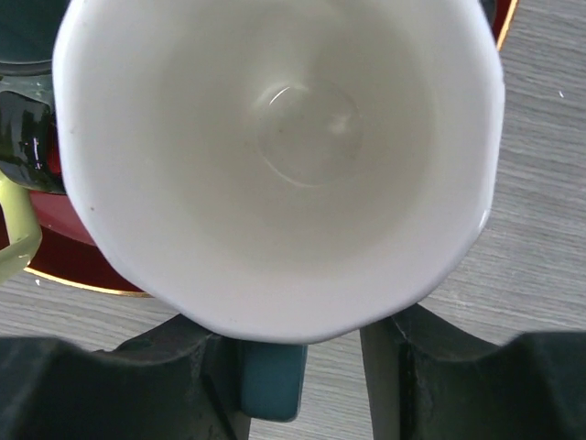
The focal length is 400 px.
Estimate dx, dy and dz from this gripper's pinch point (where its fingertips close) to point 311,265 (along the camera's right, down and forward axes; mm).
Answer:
(-2, -10, -60)

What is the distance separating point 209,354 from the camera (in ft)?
0.242

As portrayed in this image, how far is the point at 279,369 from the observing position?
0.094 m

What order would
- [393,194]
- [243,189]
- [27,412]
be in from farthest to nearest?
[243,189] → [393,194] → [27,412]

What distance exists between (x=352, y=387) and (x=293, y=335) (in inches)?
5.77

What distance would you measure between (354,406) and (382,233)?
6.42 inches

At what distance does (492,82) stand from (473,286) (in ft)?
0.477

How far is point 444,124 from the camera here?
74 mm

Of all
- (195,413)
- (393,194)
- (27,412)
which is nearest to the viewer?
(27,412)

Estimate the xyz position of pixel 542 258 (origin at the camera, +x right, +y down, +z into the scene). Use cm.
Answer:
(12.1, 1.9, 18.4)

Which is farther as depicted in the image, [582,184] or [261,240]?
[582,184]

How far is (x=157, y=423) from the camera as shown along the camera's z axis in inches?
2.24

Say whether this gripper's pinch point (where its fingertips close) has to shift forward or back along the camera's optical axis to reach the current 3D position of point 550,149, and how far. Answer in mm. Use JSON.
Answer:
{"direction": "forward", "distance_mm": 23}

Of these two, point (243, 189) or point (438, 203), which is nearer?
point (438, 203)

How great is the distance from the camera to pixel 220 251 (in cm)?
9.2

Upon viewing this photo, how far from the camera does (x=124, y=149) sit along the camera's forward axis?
3.36 inches

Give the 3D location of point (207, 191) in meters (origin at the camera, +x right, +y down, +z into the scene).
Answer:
(-0.021, -0.007, 0.102)

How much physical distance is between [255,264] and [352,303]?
0.024 meters

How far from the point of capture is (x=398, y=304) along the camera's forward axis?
7.9 centimetres

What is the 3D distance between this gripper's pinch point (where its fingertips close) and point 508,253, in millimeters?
104

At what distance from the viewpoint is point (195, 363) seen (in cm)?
6.6

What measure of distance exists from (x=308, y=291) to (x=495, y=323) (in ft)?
0.496

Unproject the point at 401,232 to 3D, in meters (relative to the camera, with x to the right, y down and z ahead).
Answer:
(0.022, 0.003, 0.080)

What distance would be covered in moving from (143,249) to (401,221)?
55 millimetres

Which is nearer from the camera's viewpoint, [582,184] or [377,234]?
[377,234]

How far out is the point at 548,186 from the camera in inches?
6.93

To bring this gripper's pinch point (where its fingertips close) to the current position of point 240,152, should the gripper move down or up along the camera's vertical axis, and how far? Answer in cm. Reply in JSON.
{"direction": "up", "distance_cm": 4.0}
